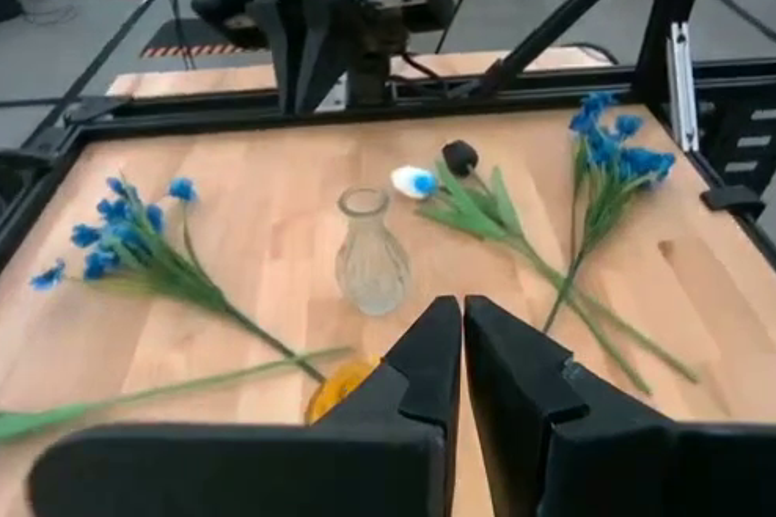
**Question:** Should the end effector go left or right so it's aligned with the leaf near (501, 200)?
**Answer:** right

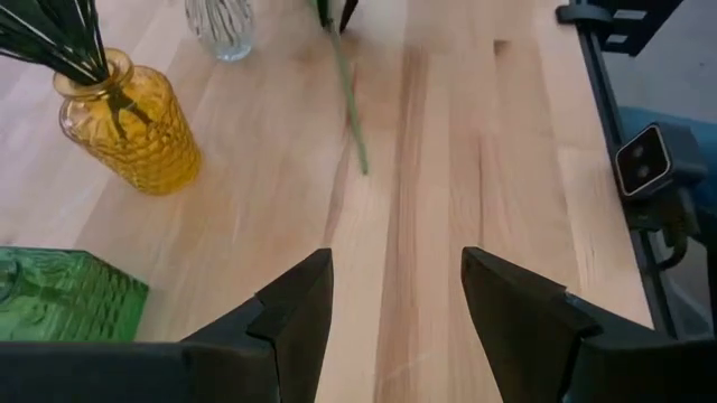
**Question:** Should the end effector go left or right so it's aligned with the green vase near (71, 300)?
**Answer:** left

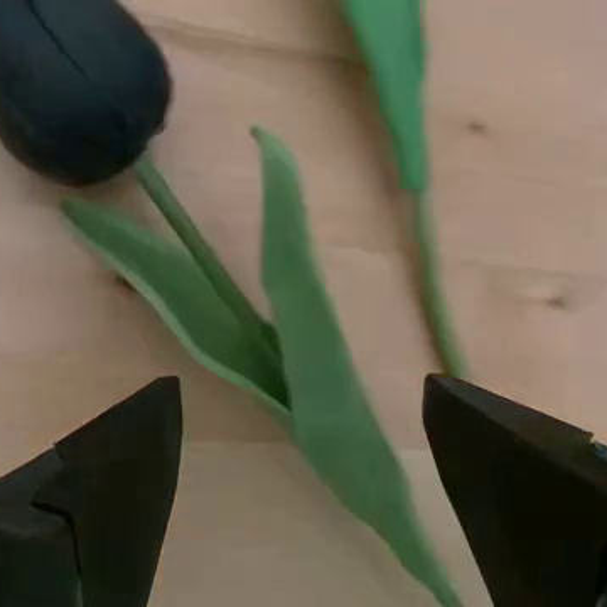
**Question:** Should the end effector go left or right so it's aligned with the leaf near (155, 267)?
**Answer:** left

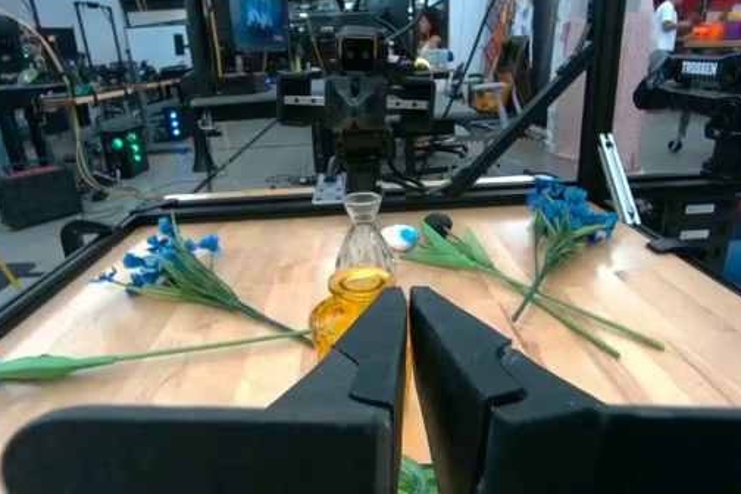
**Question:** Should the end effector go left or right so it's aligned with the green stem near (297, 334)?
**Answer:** left

